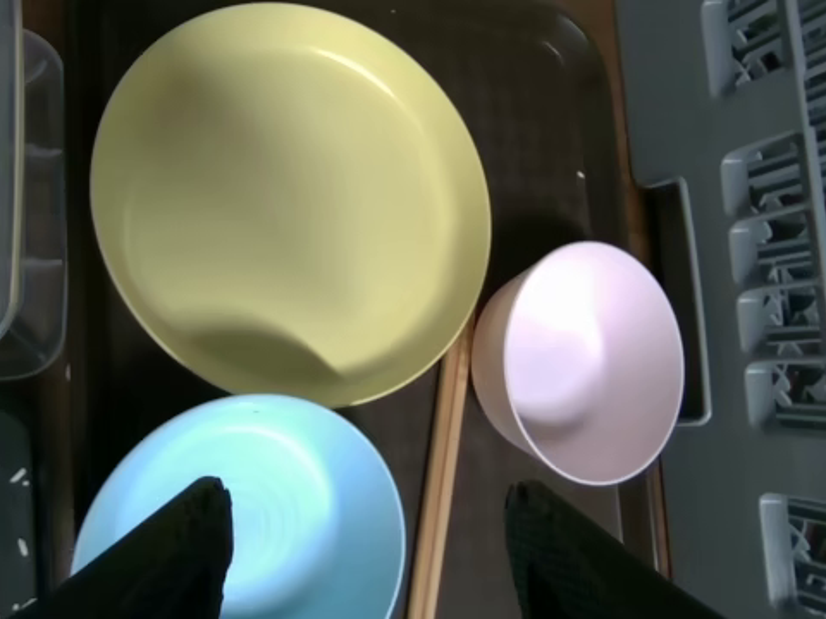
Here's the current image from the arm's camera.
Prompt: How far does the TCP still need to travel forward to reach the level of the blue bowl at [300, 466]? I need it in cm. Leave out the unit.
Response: 12.9

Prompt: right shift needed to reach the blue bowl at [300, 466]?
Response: no

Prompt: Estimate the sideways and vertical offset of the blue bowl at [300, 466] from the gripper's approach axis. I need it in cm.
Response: left: 3.0, down: 10.6

